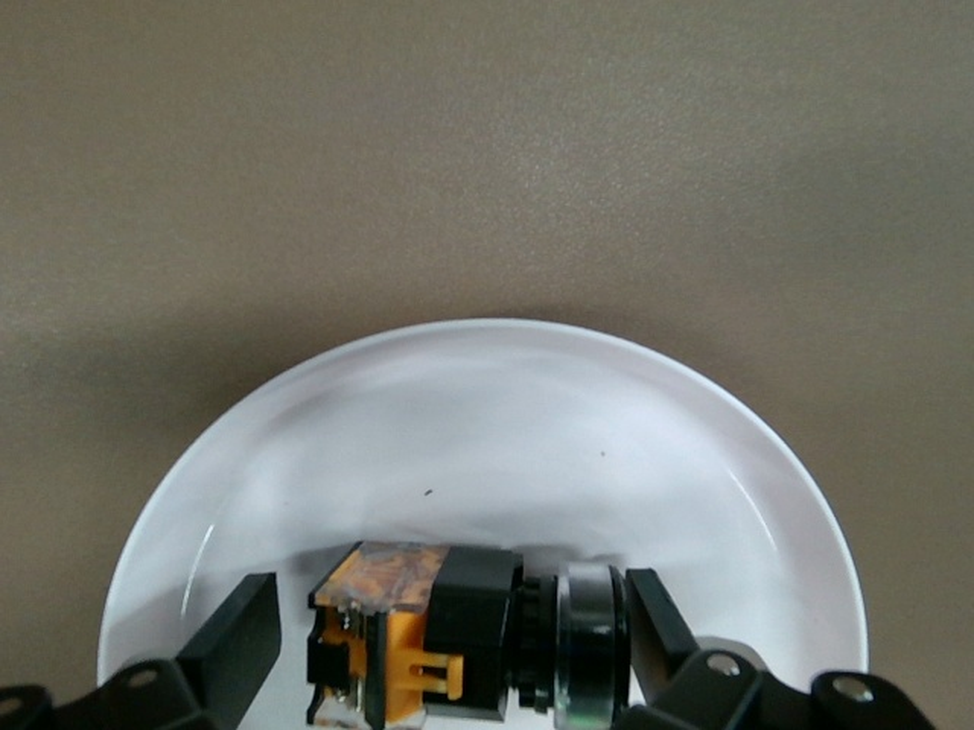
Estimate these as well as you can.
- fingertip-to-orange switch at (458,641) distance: 4 cm
